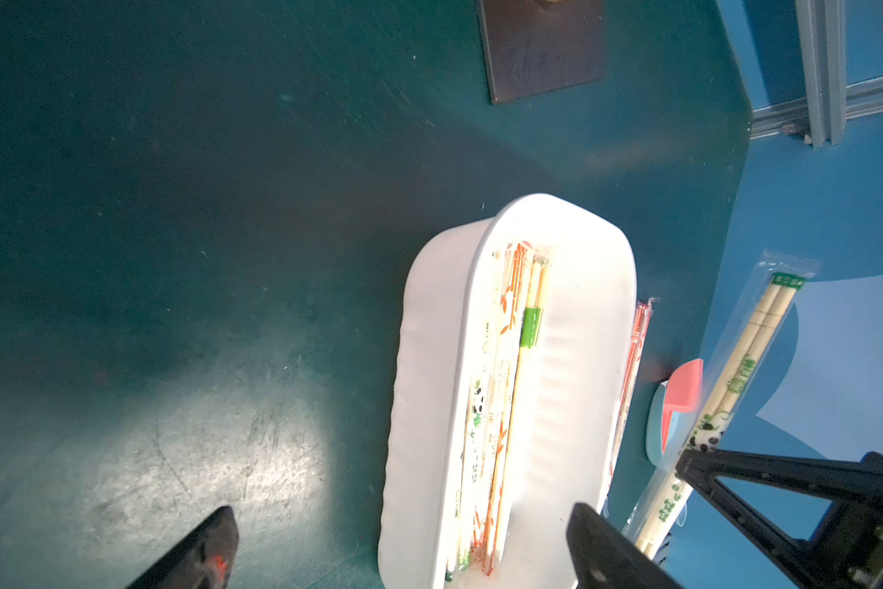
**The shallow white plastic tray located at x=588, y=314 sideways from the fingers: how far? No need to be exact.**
0.13 m right

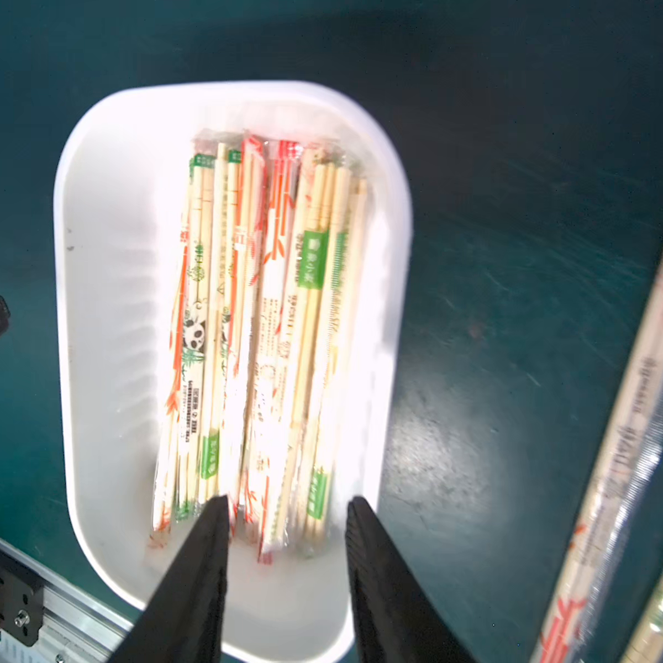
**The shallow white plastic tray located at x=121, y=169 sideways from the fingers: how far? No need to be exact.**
0.08 m left

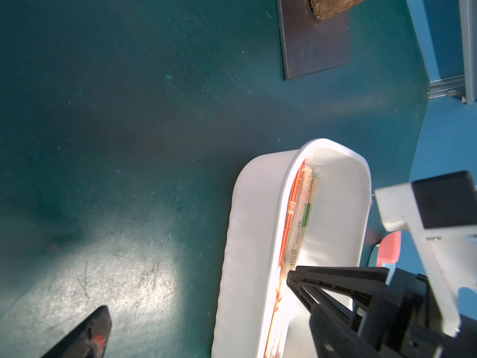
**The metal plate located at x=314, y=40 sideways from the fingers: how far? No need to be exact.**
0.11 m right

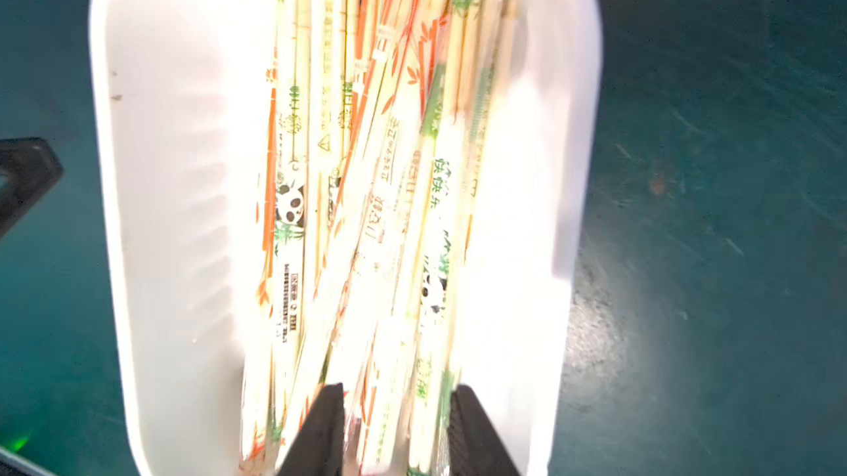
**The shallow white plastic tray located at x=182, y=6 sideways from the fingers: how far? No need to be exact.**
0.08 m left

